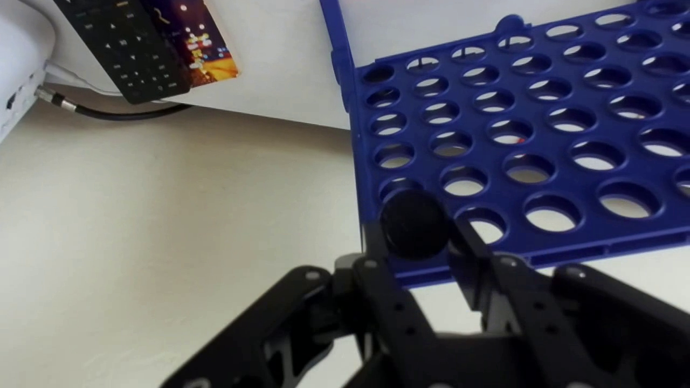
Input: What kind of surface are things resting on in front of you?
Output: A plain, pale off-white surface
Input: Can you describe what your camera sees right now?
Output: I see a blue rack full of round holes on the right, with my black gripper reaching in from the bottom and a dark, rounded object at its fingertips. Toward the upper left there is a black item with small buttons, a colorful printed picture, a dark cable and part of a white device. Everything is set against a pale background.
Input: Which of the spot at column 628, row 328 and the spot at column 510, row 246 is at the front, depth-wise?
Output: the spot at column 628, row 328
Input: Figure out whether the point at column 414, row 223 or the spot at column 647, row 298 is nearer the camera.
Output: the spot at column 647, row 298
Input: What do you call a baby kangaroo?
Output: A joey
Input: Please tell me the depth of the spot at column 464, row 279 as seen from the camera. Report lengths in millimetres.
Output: about 148 mm
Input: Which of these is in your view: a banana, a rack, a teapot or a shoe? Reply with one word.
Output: Rack
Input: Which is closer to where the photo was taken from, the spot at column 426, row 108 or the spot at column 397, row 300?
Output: the spot at column 397, row 300
